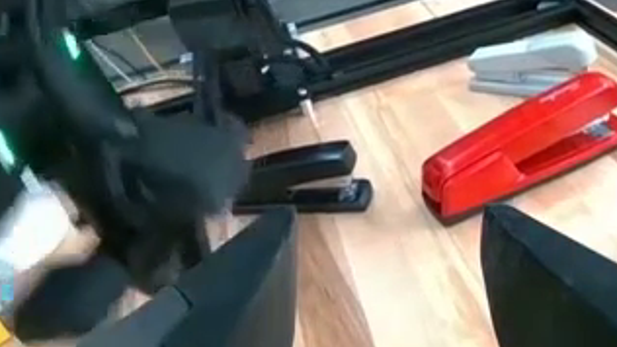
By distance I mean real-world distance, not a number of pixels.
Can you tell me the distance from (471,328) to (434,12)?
0.469 metres

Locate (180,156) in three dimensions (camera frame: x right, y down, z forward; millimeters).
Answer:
(-64, -9, 323)

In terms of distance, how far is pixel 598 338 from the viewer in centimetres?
6.8

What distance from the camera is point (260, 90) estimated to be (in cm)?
65.9

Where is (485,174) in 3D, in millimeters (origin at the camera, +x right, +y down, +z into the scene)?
(129, 0, 455)

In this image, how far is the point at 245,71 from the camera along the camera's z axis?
2.142 feet

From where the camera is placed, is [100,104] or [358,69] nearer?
[100,104]

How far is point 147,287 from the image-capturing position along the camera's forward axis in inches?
12.33

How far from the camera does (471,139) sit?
1.524 ft

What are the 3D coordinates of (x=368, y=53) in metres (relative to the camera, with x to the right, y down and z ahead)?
(0.067, -0.135, 0.698)

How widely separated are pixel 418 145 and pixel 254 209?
154mm

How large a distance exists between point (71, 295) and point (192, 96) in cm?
43.2

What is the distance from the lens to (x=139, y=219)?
11.96 inches

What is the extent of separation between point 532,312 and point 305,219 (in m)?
0.433

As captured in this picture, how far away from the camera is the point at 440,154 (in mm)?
467

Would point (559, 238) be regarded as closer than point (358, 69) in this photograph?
Yes

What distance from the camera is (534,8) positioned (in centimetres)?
68.1

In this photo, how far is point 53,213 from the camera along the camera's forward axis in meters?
0.574

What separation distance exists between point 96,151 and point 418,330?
9.20 inches

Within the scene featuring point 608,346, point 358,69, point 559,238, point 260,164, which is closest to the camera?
point 608,346

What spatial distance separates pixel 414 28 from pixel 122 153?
0.504 m

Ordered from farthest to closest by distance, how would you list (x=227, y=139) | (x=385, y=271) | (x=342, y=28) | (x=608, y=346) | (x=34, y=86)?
(x=342, y=28), (x=385, y=271), (x=227, y=139), (x=34, y=86), (x=608, y=346)

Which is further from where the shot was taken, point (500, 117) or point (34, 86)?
point (500, 117)
